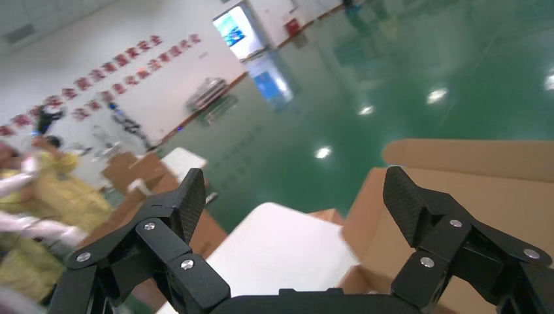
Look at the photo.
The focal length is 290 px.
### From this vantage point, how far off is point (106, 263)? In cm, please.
That's 8.7cm.

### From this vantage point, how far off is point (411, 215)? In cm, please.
That's 12.0cm.

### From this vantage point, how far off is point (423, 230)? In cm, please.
That's 11.4cm.

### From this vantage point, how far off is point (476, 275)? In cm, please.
That's 9.5cm.

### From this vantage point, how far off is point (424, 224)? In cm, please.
That's 11.3cm.

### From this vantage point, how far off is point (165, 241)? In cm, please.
That's 9.2cm.

